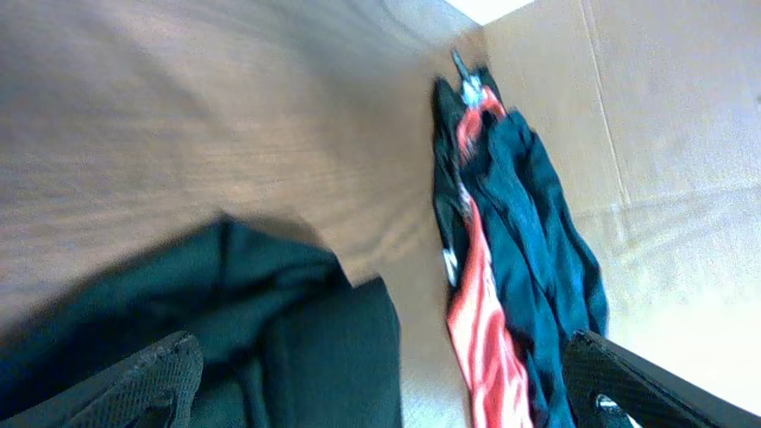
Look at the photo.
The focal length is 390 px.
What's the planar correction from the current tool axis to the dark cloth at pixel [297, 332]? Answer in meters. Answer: To line the gripper up with the dark cloth at pixel [297, 332] in its own frame, it should move 0.040 m to the left and 0.061 m down.
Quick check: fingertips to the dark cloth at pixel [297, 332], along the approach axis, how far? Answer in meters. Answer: The approach-axis offset between the TCP and the dark cloth at pixel [297, 332] is 0.071 m.
